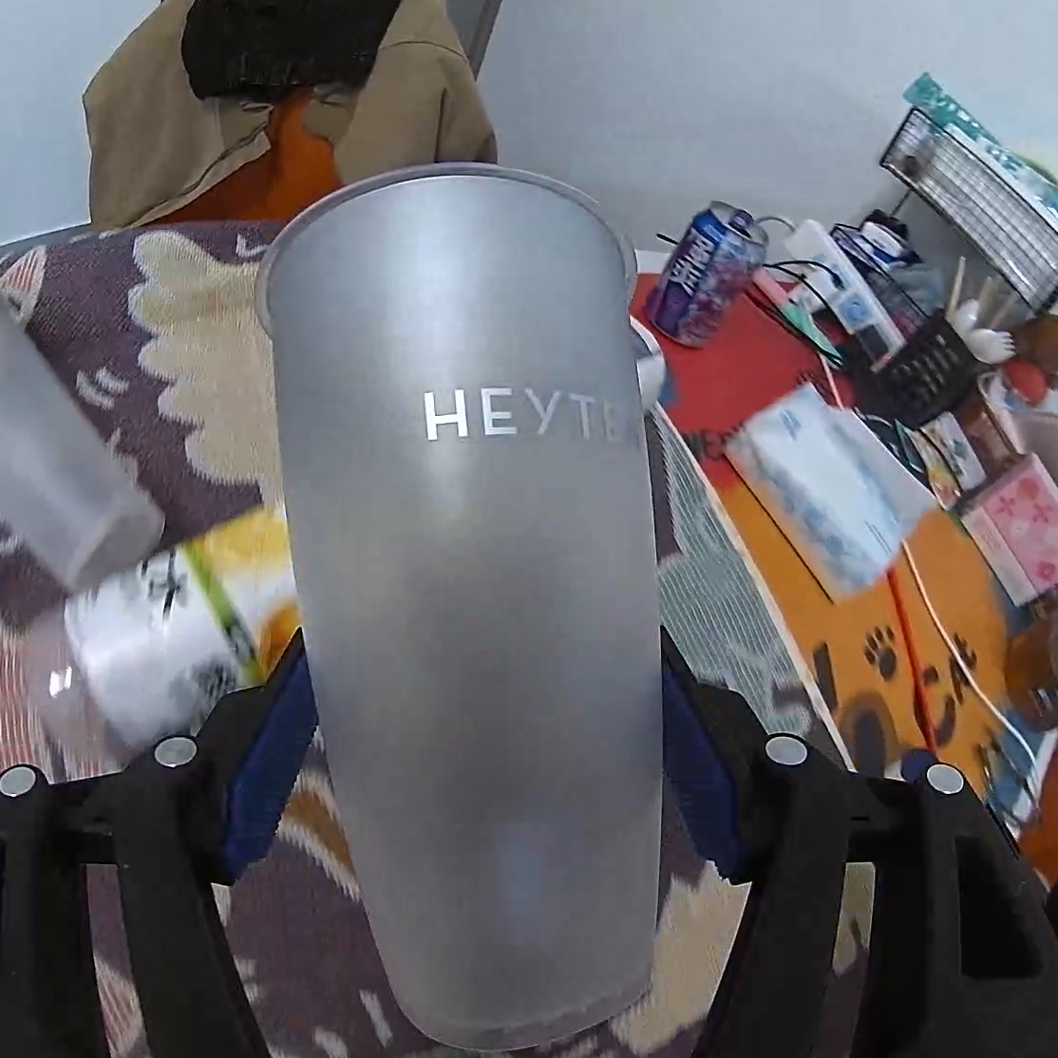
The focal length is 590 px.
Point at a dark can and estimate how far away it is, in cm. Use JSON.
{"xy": [724, 246], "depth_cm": 37.0}
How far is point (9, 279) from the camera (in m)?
0.263
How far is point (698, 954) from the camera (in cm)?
20.0
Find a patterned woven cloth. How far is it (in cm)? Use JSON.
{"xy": [143, 324], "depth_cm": 30.5}
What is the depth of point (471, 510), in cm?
8.6
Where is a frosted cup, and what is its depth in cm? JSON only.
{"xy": [460, 401], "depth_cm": 8.6}
